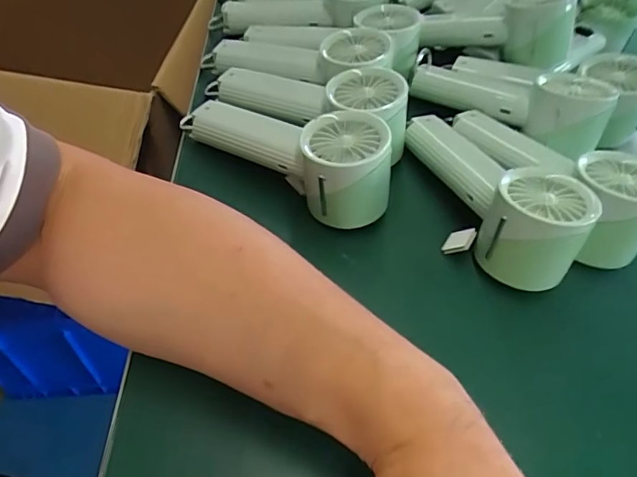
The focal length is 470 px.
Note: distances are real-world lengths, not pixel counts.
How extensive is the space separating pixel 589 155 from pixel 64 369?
0.932 meters

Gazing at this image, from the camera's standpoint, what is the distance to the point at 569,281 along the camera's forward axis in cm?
33.1

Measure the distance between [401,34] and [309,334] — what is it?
0.995 feet

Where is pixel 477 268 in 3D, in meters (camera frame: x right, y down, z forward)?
(0.114, 0.022, 0.336)

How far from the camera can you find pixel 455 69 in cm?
45.1

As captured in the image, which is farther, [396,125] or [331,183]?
[396,125]

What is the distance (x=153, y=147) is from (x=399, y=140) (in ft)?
0.938

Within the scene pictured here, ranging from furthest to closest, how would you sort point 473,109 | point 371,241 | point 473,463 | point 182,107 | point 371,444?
point 182,107 > point 473,109 > point 371,241 > point 371,444 > point 473,463

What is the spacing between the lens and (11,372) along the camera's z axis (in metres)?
0.904

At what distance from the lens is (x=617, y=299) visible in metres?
0.325

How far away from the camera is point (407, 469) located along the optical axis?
0.179 m

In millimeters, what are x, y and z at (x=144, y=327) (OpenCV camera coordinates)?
(-89, 46, 241)

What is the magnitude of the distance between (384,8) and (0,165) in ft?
1.167

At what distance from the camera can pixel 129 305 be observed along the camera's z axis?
0.780 feet

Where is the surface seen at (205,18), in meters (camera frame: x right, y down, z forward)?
(-0.127, -0.249, 0.530)

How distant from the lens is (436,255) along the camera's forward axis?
34.9 cm

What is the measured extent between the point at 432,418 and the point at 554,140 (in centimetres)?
27.9

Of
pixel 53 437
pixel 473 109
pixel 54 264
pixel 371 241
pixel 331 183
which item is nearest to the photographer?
pixel 54 264

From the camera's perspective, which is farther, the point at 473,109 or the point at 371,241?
the point at 473,109

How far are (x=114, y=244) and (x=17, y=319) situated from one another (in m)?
0.692

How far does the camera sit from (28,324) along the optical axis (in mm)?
797

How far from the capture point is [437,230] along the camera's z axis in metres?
0.354
